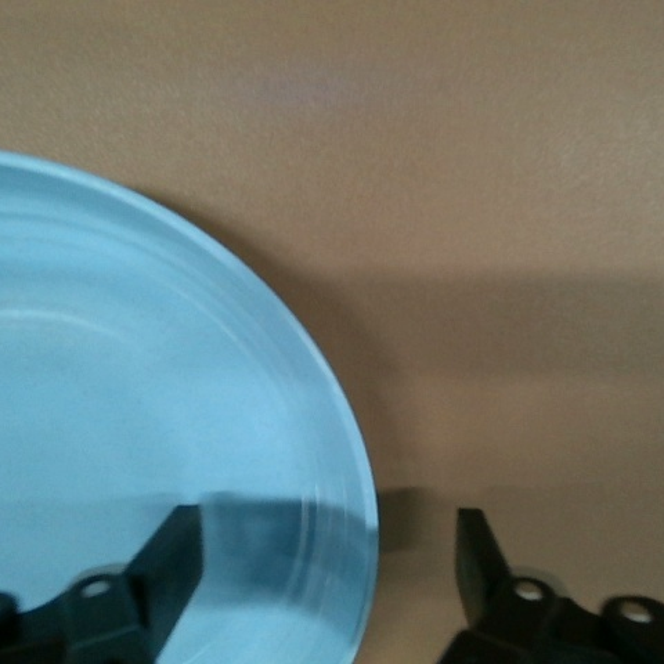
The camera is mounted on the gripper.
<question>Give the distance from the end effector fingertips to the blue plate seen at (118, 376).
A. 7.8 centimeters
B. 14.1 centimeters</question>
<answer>A</answer>
